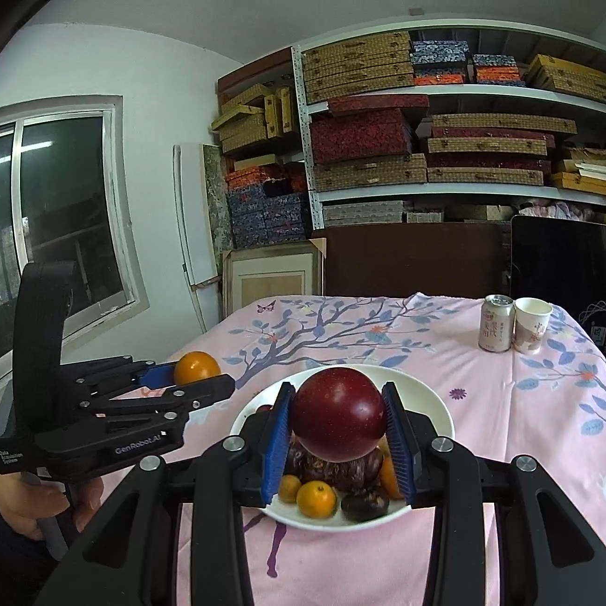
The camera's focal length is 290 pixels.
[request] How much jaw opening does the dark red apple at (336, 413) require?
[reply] Roughly 3.6 centimeters.
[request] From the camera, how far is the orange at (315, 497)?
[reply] Roughly 21.6 centimeters.
